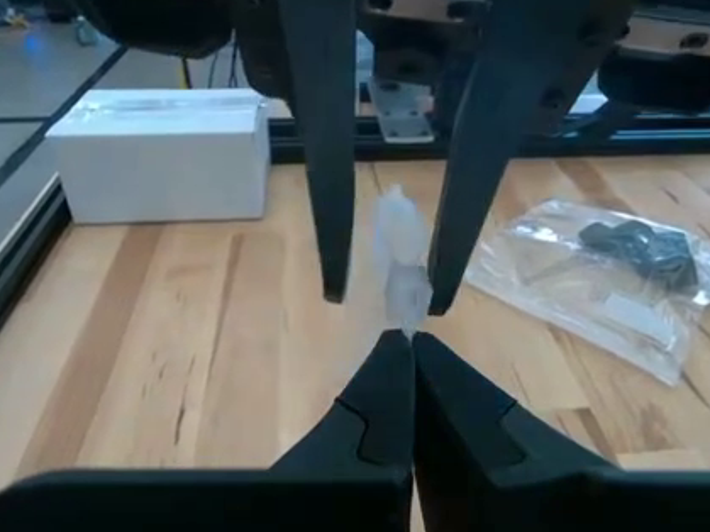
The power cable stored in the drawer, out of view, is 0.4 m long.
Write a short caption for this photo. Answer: Robot grippers meet around a small translucent item above a wooden table.
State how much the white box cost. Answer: Can't tell from the photo.
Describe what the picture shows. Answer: Black gripper jaws hold a small, cloudy translucent item over a wooden tabletop, with a white box on the left and a clear plastic bag holding something dark on the right.
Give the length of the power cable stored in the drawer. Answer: The power cable in the drawer is 0.4 m long.
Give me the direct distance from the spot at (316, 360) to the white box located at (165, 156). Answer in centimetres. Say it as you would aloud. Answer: Twenty-one centimetres
